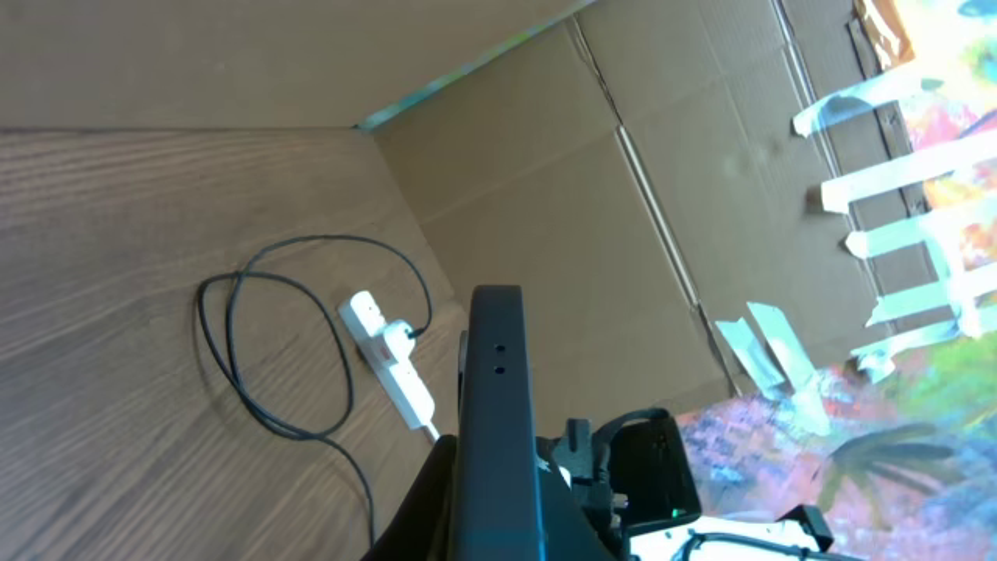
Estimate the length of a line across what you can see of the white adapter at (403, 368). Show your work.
Physical size ≈ 20.7 cm
Opposite edges: (357, 293), (432, 415)
Size in pixels = sqrt((432 - 357)^2 + (415 - 293)^2) = 143 px
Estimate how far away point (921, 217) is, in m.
0.896
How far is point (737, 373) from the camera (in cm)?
102.4
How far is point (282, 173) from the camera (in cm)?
68.8
